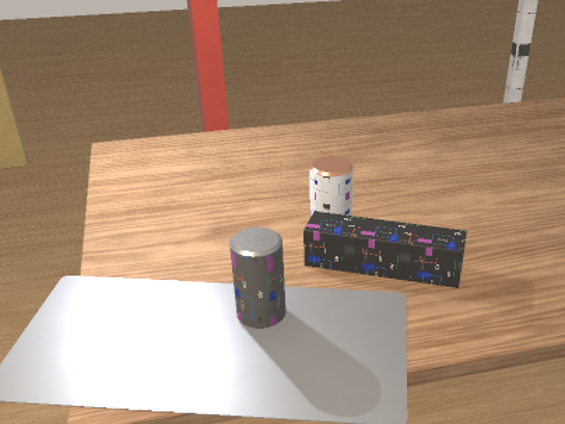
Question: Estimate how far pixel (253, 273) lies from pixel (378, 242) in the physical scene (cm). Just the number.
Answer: 20.8

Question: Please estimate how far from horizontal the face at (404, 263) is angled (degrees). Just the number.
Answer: 90

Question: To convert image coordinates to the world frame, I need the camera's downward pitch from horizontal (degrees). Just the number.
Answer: 30

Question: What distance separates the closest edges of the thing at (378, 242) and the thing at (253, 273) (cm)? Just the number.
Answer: 9.7

